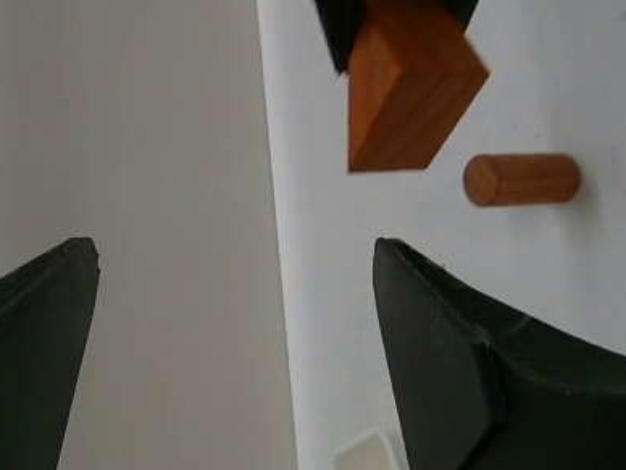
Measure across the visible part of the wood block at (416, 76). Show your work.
Physical size ≈ 3.7 cm
Edge pixels: (350, 76), (486, 76)
Apparent size = 486 − 350 = 136 px
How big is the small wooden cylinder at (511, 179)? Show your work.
Physical size ≈ 6.5 cm
Edge pixels: (463, 181), (579, 178)
Apparent size = √((579 − 463)² + (181 − 178)²) = 116 px
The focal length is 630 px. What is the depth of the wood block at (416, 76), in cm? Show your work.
Depth = focal length × physical size / apparent size = 630 × 3.7 / 136 = 17.1 cm
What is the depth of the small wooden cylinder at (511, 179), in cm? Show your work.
Depth = focal length × physical size / apparent size = 630 × 6.5 / 116 = 35.3 cm
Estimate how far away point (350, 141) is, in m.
0.19
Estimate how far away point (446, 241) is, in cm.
45.5
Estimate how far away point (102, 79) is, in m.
0.66
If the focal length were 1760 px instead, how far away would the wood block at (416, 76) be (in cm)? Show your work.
Depth = focal length × physical size / apparent size = 1760 × 3.7 / 136 = 47.9 cm
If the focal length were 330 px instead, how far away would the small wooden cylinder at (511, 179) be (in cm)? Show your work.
Depth = focal length × physical size / apparent size = 330 × 6.5 / 116 = 18.5 cm
